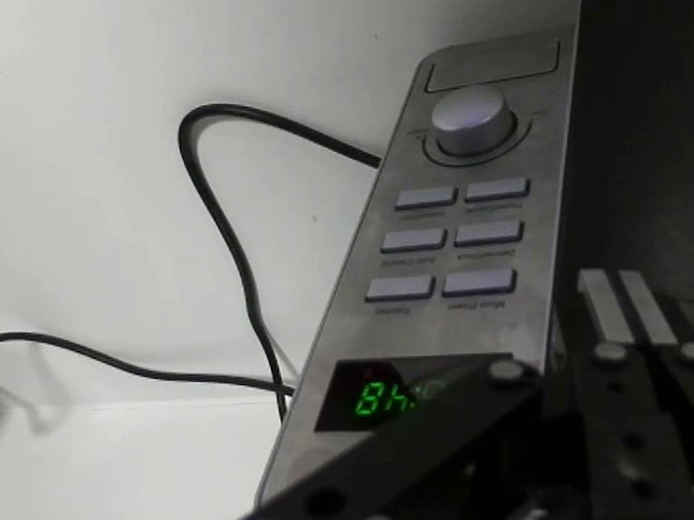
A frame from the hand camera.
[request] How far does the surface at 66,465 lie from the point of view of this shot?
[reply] Maybe 72.6 cm.
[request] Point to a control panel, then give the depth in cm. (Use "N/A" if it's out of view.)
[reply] 447,323, 21.6 cm
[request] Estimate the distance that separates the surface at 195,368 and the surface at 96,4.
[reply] Estimated: 34.4 cm.
